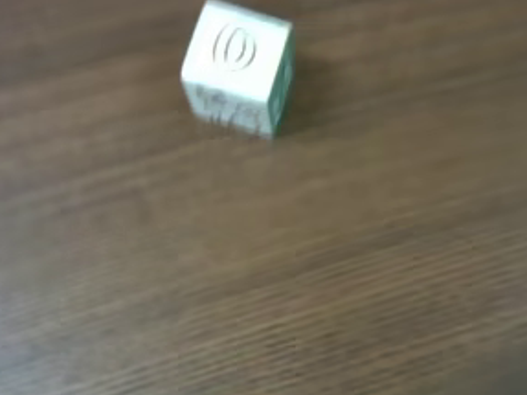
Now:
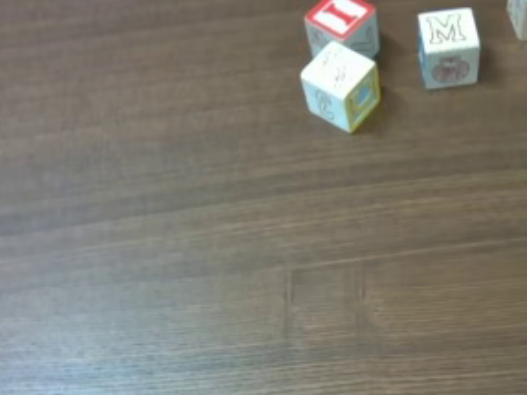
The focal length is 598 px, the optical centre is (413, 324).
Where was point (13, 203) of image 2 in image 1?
out of view
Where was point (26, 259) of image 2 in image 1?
out of view
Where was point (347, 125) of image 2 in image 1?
out of view
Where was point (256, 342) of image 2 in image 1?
out of view
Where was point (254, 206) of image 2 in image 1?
out of view
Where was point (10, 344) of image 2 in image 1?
out of view
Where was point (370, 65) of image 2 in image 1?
out of view
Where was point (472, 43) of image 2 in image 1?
out of view
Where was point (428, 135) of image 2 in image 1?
out of view
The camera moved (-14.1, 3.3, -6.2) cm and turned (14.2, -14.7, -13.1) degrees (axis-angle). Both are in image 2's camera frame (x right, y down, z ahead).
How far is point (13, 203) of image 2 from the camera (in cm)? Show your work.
Same point in image 1: out of view, so can't triangulate
Depth ≈ 33.1 cm
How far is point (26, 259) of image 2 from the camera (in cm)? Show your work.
Same point in image 1: out of view, so can't triangulate
Depth ≈ 31.7 cm
